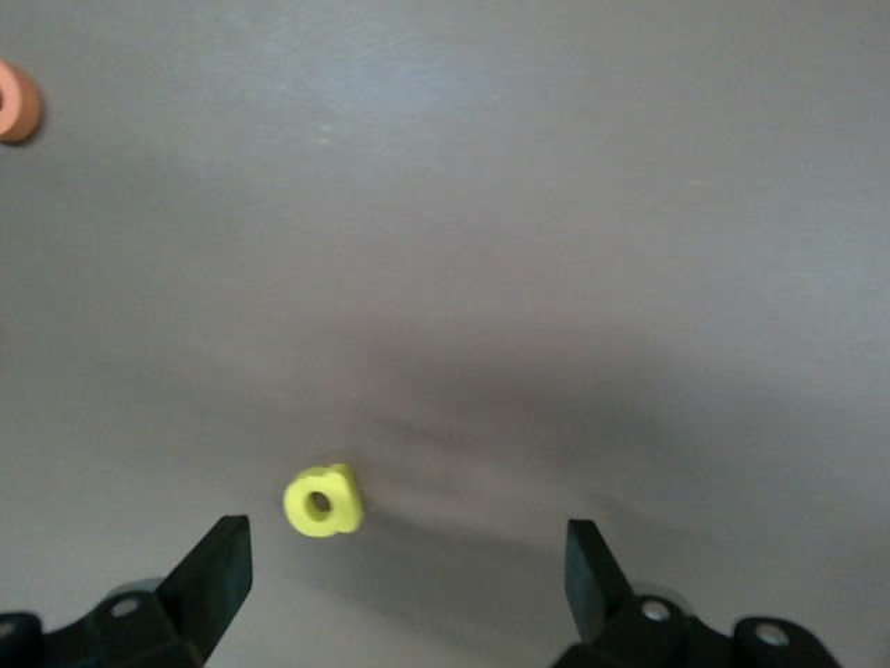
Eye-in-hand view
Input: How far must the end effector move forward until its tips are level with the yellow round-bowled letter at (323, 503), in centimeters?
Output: 3.4
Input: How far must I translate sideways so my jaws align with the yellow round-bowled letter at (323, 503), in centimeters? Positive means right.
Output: -3.5
